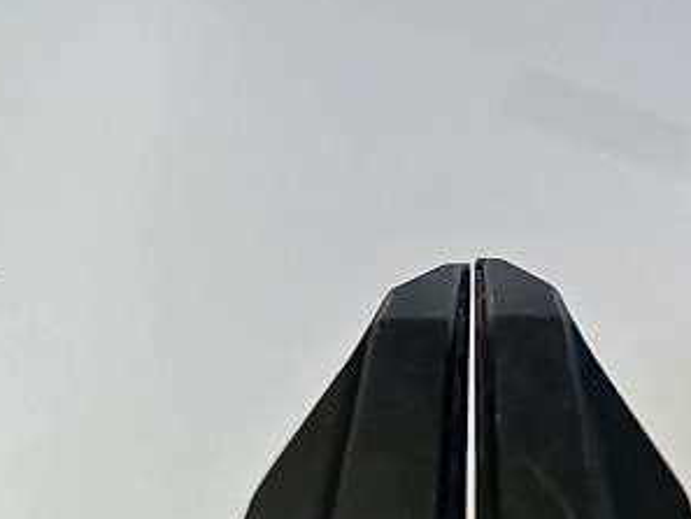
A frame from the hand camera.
Find the depth of the spot at pixel (173, 499). Roughly is fine. Reply in plain English.
Answer: 14 cm, roughly.
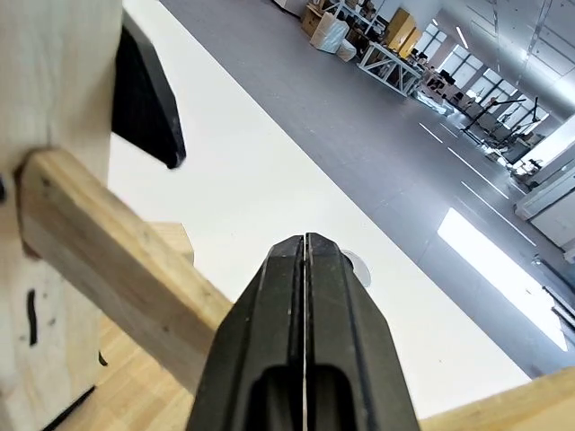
Find the depth of the crossbar seen at (108, 242). Roughly is fine. Reply in plain English.
Answer: 8 cm, roughly.
